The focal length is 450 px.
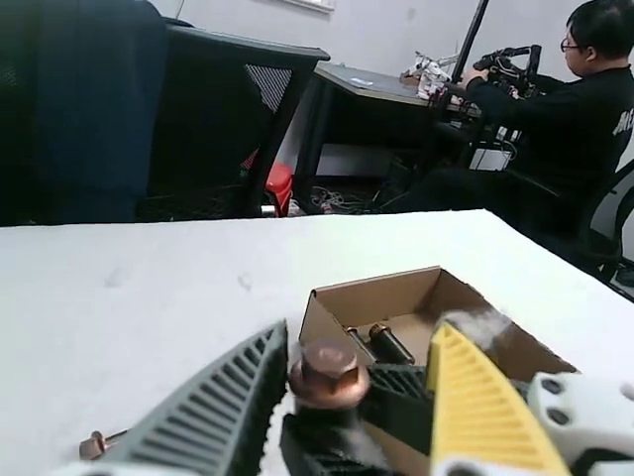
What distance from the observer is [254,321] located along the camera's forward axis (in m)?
0.370

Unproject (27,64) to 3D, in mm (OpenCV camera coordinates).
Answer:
(-272, -162, 416)

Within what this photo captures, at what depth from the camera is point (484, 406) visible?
90mm

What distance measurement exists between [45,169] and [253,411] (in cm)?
44.0

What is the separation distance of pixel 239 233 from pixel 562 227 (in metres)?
1.466

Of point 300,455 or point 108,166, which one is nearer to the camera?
point 300,455

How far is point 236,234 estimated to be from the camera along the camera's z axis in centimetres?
48.7

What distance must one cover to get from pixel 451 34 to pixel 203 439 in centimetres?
274.0

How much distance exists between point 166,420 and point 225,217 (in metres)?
0.729

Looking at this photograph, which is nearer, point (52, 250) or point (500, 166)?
point (52, 250)

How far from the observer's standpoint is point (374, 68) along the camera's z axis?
92.31 inches

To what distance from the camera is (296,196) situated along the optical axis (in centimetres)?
216.4

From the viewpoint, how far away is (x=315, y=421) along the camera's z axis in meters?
0.127

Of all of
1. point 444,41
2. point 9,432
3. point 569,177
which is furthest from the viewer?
point 444,41

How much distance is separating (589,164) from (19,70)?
5.196 feet

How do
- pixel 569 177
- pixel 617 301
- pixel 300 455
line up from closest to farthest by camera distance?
pixel 300 455 < pixel 617 301 < pixel 569 177

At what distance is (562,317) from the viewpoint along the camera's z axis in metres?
0.495

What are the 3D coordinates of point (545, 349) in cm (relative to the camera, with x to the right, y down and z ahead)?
(17.9, 8.8, 35.5)

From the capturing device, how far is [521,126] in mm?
1552

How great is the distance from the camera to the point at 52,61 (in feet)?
1.342

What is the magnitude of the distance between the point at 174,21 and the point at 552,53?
2.505m

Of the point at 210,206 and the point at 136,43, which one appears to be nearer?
the point at 136,43

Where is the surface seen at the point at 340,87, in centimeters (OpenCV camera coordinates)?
(8.8, -62.1, 184.5)
